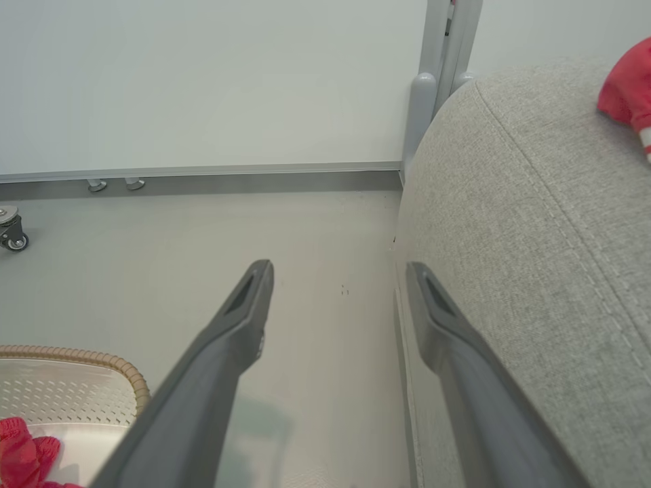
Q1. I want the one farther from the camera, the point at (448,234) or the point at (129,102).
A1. the point at (129,102)

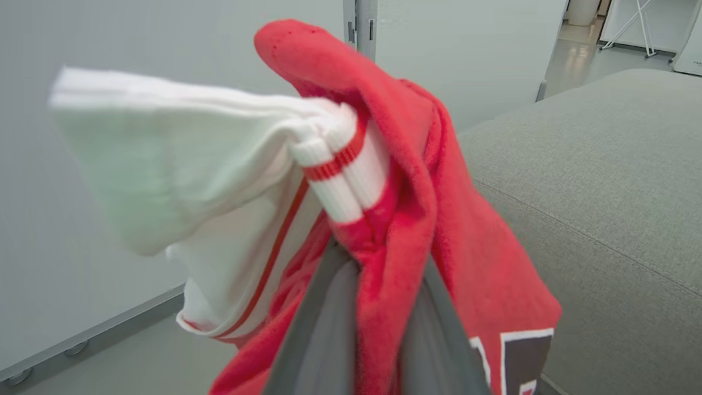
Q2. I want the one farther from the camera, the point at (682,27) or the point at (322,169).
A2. the point at (682,27)

